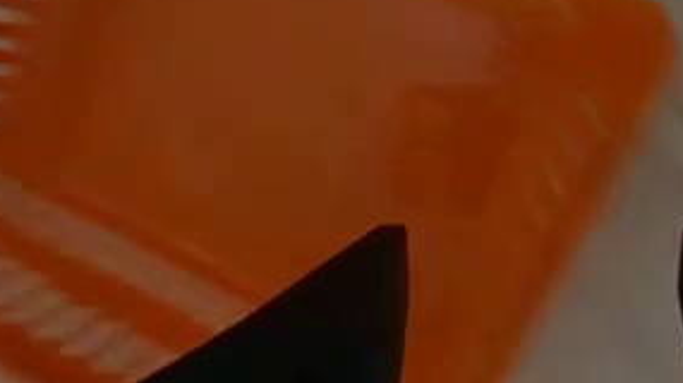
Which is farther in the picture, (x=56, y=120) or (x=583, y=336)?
(x=56, y=120)

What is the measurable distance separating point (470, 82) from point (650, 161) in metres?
0.048

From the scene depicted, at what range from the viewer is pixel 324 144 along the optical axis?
0.201 m

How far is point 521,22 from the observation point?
178 millimetres

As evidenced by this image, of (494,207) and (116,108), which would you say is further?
(116,108)

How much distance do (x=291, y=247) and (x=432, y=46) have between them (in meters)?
0.064

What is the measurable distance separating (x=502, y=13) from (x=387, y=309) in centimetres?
11.1

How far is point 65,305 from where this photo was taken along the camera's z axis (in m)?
0.209

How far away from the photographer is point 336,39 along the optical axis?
0.642ft

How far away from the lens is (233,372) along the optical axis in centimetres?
6.8

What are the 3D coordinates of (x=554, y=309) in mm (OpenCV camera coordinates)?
(54, 30, 191)

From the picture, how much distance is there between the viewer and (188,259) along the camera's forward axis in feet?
0.715

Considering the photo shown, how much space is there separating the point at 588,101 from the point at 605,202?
25 millimetres

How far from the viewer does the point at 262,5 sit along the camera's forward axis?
200 mm

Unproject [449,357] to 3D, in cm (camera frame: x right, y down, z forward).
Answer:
(2.8, 4.2, 19.8)

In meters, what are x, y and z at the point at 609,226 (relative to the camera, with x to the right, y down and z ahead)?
(0.066, 0.009, 0.183)

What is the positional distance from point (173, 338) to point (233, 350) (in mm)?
142

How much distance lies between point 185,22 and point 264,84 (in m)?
0.026

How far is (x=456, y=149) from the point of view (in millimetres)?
190

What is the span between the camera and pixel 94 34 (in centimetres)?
21.6

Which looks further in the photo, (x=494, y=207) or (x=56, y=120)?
(x=56, y=120)
